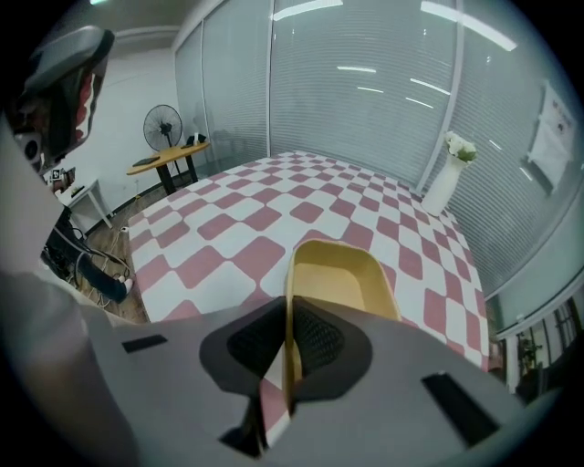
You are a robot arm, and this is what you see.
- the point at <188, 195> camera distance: 39 centimetres
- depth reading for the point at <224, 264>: 22 centimetres
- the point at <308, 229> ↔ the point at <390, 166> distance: 68 centimetres
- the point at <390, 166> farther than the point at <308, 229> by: 31 centimetres
